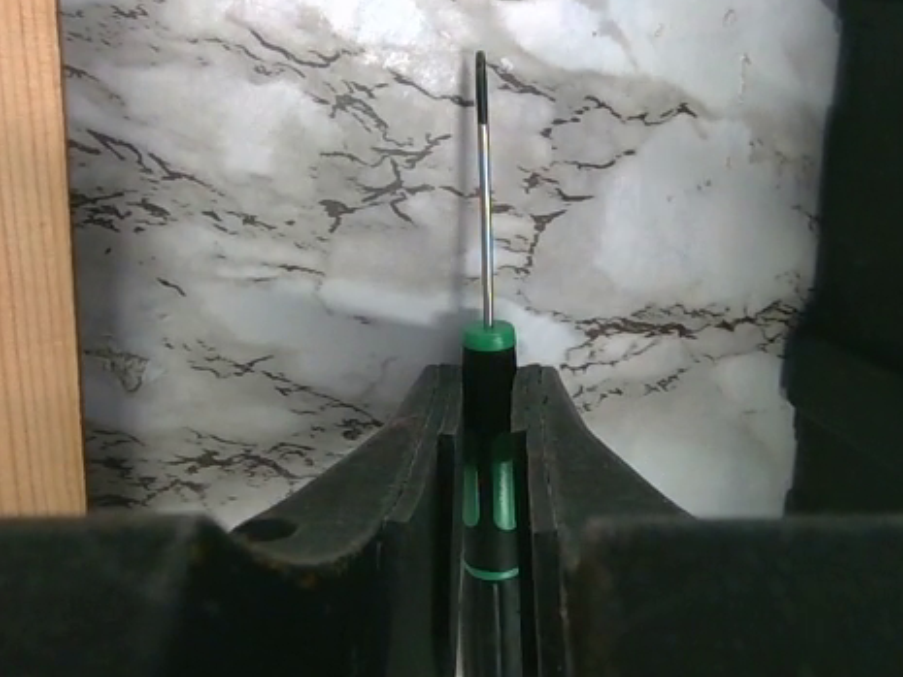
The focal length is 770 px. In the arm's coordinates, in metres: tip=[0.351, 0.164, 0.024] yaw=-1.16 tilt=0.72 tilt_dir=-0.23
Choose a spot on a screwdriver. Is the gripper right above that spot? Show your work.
Screwdriver: at (492, 627)
Spot straight below the gripper: (494, 382)
Error right in the image ≈ -0.009 m
Error up in the image ≈ -0.043 m
Image right, in the arm's axes = (cos(yaw), sin(yaw)) = (cos(-1.16), sin(-1.16)) = (0.399, -0.917)
Image up, in the arm's axes = (-sin(yaw), cos(yaw)) = (0.917, 0.399)
Move = error right · image right + error up · image up = -0.009 · (0.399, -0.917) + (-0.043) · (0.917, 0.399) = (-0.043, -0.009) m
Goal = tip + move = (0.351, 0.164) + (-0.043, -0.009) = (0.308, 0.155) m
Distance to move = √((-0.043)² + (-0.009)²) = 0.044 m
Lined up (within 0.02 m)? 0.044 ≥ 0.02, so no
